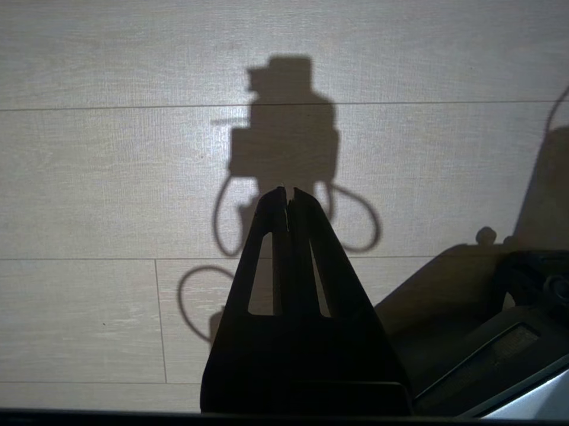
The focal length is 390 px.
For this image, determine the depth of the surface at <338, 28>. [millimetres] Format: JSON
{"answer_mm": 454}
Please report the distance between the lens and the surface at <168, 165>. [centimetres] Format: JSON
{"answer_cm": 47.8}
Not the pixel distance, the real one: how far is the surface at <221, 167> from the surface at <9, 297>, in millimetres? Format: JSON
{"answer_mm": 359}
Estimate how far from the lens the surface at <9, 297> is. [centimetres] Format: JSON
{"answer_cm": 51.1}
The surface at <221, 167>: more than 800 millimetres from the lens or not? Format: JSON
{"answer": false}
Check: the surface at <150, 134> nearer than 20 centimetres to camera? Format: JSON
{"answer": false}
